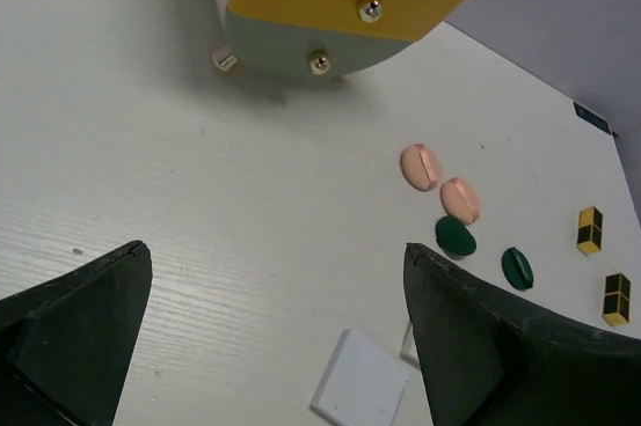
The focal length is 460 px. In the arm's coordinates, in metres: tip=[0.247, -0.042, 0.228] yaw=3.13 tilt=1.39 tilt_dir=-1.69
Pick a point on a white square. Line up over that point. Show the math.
White square: pixel (358, 396)
Spot straight below the gripper: (126, 347)
Gap right in the picture ≈ 0.192 m
Gap up in the picture ≈ -0.024 m
Picture right, in the arm's axes = (cos(yaw), sin(yaw)) = (cos(3.13), sin(3.13)) = (-1.000, 0.012)
Picture up, in the arm's axes = (-sin(yaw), cos(yaw)) = (-0.012, -1.000)
Move = gap right · picture right + gap up · picture up = 0.192 · (-1.000, 0.012) + (-0.024) · (-0.012, -1.000) = (-0.192, 0.026) m
Goal = tip + move = (0.247, -0.042) + (-0.192, 0.026) = (0.055, -0.016) m
Distance to move = √((-0.192)² + 0.026²) = 0.194 m
Lined up before the move (within 0.02 m)? 0.194 ≥ 0.02, so no
